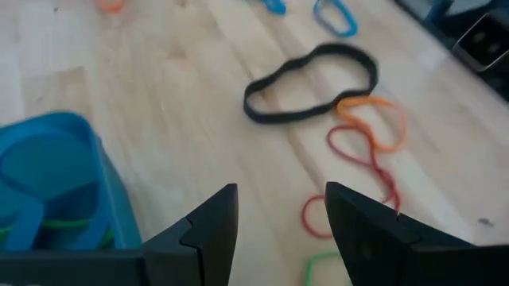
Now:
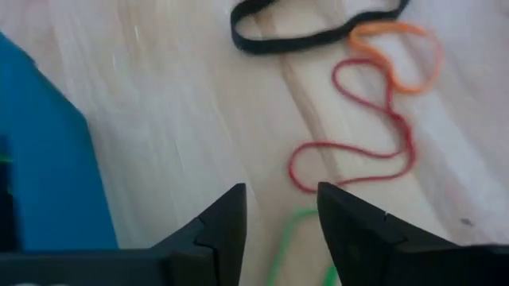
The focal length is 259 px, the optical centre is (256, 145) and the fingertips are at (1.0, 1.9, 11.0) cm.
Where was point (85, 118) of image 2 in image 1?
[123, 181]
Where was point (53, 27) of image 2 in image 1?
[91, 106]
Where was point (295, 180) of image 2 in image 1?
[309, 228]
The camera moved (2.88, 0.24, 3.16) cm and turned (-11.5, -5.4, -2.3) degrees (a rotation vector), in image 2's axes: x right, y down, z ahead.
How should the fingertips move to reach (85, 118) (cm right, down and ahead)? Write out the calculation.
Same point in image 1: (123, 181)
Lens distortion: small
With the camera's turn undone = (123, 181) rotated by (11.5, 5.4, 2.3) degrees = (153, 124)
Shift in x = 153 - 85 = 68 px
Pixels from centre = 153 - 256 = -103 px
Depth = (focal length × move right - pixels from centre × move ahead) / shift = (259 × 2.88 - (-103) × 3.16) / 68 = (745.92 - (-325.48)) / 68 = 1071.4 / 68 = 15.8 cm
Right of the camera = (x - centre x) × depth / focal length = (85 - 256) × 15.8 / 259 = -10.4 cm
Down from the camera = (y - centre y) × depth / focal length = (118 - 145) × 15.8 / 259 = -1.6 cm
From the fingertips = (right, down, depth) - fingertips = (-10.4, -1.6, 15.8) - (1.0, 1.9, 11.0) = (-11.4, -3.5, 4.8) cm
Between the fingers? no
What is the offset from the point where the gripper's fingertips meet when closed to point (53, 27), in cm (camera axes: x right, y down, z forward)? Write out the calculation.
Same point in image 1: (91, 106)
Lens distortion: small
With the camera's turn undone = (91, 106) rotated by (11.5, 5.4, 2.3) degrees = (119, 48)
Shift in x = 119 - 53 = 66 px
Pixels from centre = 119 - 256 = -137 px
Depth = (focal length × move right - pixels from centre × move ahead) / shift = (259 × 2.88 - (-137) × 3.16) / 66 = (745.92 - (-432.92)) / 66 = 1178.84 / 66 = 17.9 cm
Right of the camera ≈ -14.3 cm
Down from the camera ≈ -8.3 cm
From the fingertips = (right, down, depth) - fingertips = (-14.3, -8.3, 17.9) - (1.0, 1.9, 11.0) = (-15.3, -10.2, 6.9) cm
Between the fingers? no
